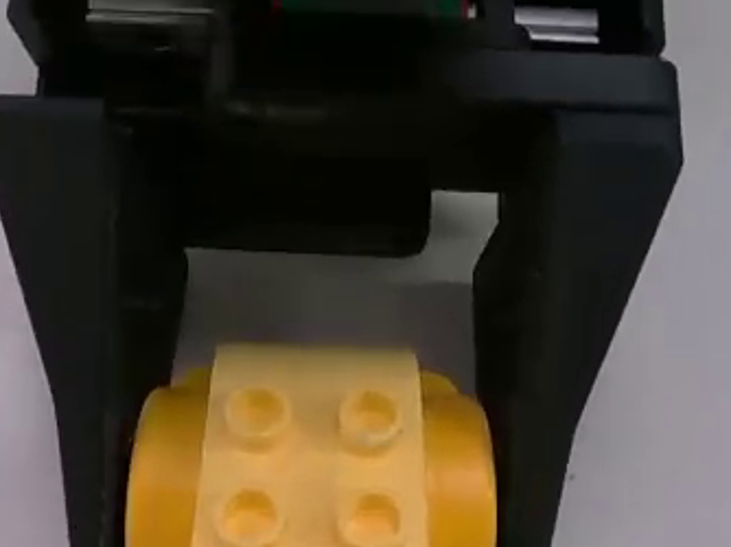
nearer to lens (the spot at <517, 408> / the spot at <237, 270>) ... the spot at <517, 408>
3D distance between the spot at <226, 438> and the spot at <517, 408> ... 0.04 metres
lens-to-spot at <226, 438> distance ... 0.12 metres
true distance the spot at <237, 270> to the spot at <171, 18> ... 0.07 metres
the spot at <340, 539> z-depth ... 0.11 metres
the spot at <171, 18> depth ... 0.13 metres
